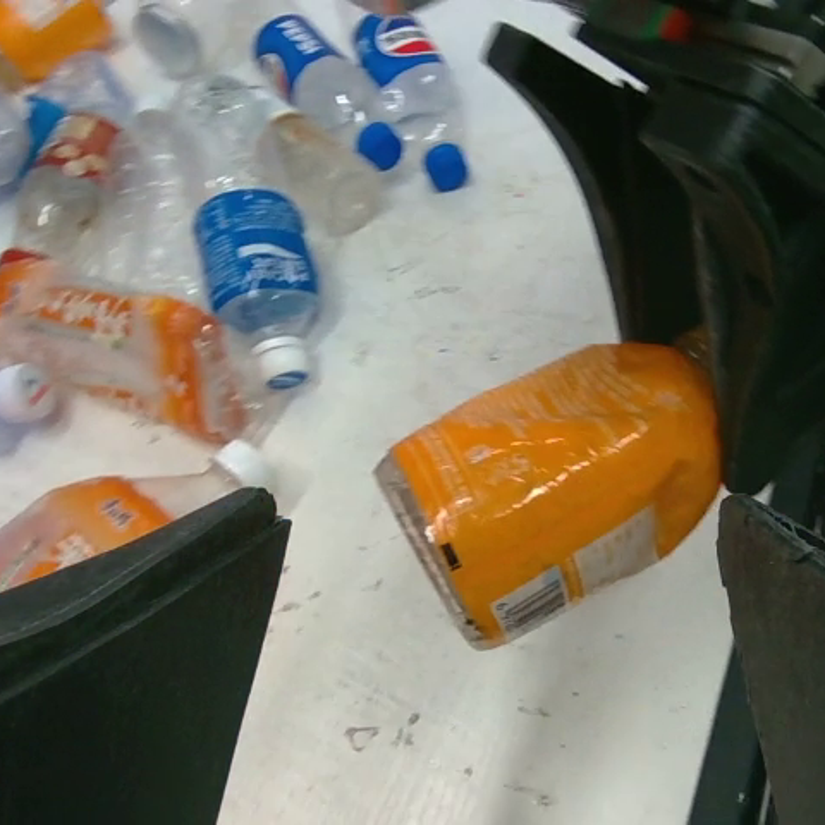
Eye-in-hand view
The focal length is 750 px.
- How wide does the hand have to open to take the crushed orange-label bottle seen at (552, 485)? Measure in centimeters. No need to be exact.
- 8cm
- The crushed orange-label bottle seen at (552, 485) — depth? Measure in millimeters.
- 182mm
